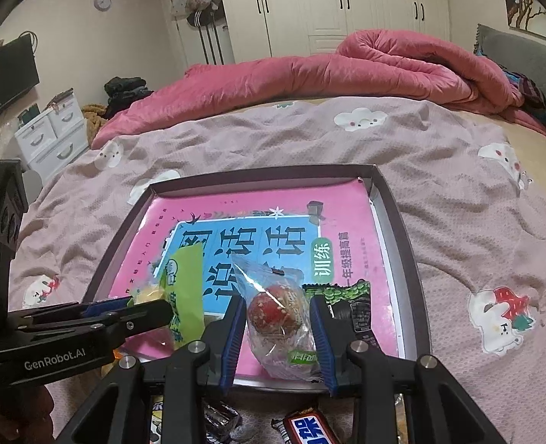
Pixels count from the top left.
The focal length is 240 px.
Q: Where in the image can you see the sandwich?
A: not in view
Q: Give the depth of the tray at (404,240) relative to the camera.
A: ~17.4 cm
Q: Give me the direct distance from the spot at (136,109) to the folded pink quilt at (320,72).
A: ~60.9 cm
